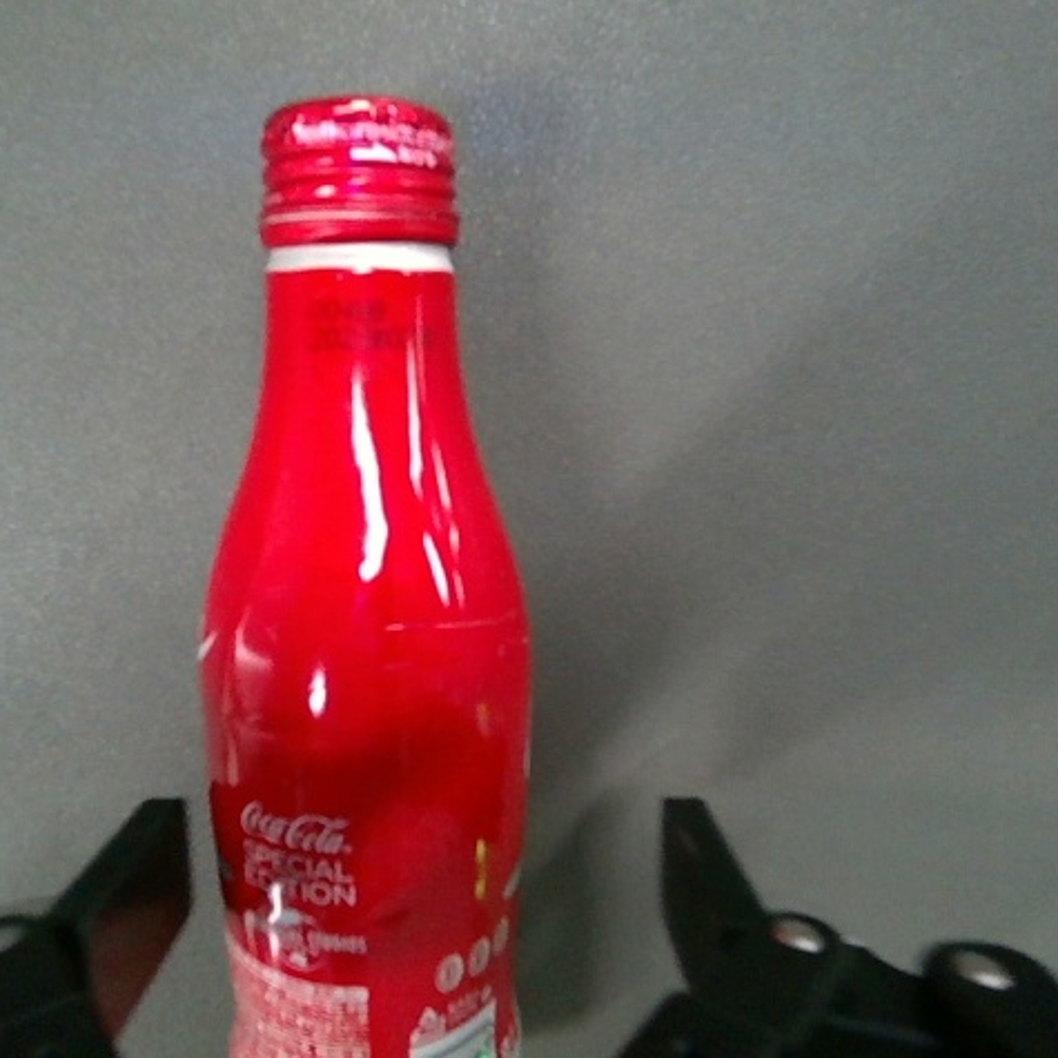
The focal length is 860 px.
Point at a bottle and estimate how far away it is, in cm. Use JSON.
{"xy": [373, 658], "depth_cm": 10.6}
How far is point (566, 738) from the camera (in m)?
0.164
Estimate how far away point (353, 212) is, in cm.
10.7
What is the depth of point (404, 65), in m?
0.141
